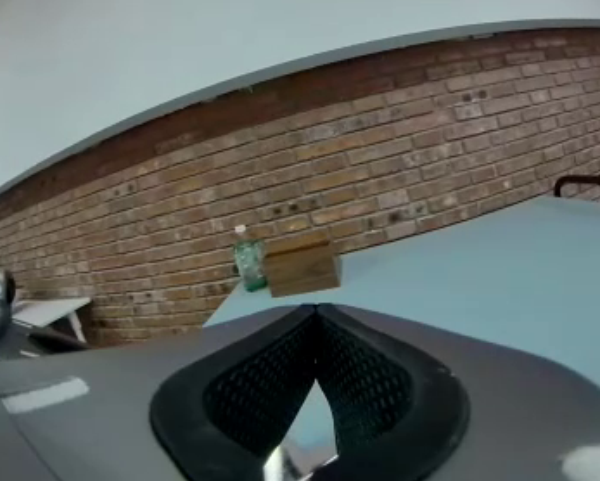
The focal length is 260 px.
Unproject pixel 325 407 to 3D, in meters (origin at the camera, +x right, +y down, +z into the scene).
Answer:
(0.032, 0.226, 0.337)

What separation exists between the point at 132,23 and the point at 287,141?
76.4 cm

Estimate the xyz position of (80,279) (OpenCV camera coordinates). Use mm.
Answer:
(-1092, 245, 1130)

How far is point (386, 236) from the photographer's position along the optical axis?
0.883 metres

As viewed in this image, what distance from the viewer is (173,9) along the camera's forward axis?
63.7 centimetres

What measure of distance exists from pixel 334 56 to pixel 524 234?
76.6 centimetres

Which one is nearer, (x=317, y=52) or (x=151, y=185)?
(x=317, y=52)

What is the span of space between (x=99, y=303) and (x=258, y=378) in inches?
57.55

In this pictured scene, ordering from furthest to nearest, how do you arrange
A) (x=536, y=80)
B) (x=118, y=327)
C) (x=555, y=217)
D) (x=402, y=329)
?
(x=118, y=327)
(x=536, y=80)
(x=555, y=217)
(x=402, y=329)

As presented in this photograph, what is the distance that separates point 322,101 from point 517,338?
0.826m

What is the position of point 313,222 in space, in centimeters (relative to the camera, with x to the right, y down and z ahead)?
(4.8, -6.2, 90.3)

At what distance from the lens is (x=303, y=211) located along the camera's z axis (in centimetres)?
89.9

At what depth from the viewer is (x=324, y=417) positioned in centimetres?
32.2

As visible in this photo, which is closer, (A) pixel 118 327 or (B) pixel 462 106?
(B) pixel 462 106

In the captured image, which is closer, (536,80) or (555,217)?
(555,217)

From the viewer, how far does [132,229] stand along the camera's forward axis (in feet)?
3.312

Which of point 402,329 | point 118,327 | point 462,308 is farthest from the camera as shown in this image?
point 118,327

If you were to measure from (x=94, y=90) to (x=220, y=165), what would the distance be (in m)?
0.600

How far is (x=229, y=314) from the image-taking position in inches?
27.40

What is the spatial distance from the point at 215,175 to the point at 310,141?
14.49 inches

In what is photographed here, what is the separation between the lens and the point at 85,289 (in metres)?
1.139

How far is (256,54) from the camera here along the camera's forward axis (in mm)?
659

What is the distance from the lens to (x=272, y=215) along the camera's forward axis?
916mm
